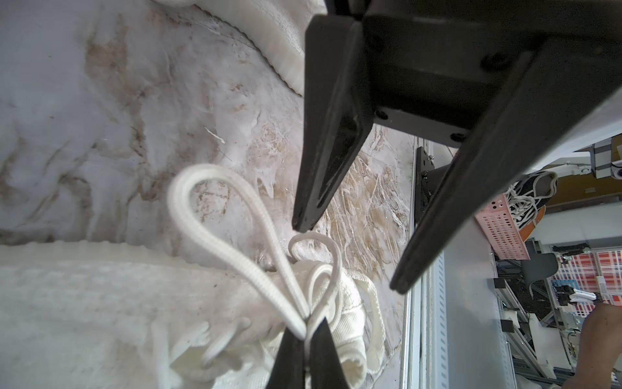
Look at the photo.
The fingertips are 80 mm off the table.
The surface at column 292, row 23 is 47 mm above the table.
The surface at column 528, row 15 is 170 mm above the table.
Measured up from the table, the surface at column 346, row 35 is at 130 mm.
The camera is 161 mm above the table.
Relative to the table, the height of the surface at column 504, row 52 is 164 mm.
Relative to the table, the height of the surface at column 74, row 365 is 38 mm.
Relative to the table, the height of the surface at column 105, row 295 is 41 mm.
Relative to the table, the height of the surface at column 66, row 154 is 0 mm.
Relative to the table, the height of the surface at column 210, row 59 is 0 mm.
